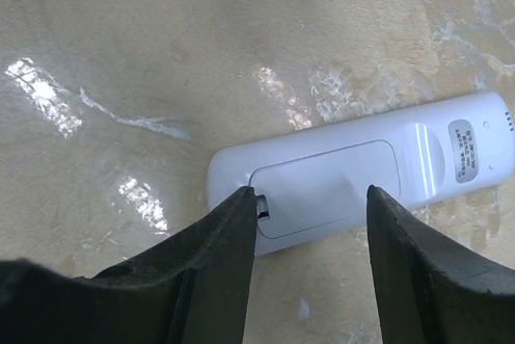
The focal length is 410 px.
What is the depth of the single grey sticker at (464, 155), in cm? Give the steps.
Actual span ~ 2.8 cm
Opposite edges: (459, 119), (469, 181)
Span in the image = sqrt((469 - 459)**2 + (181 - 119)**2) = 63 px
Depth = focal length * actual span / span in the image = 410 * 2.8 / 63 = 18.2 cm
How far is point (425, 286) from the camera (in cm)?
7.1
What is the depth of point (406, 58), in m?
0.19
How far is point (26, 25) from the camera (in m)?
0.15
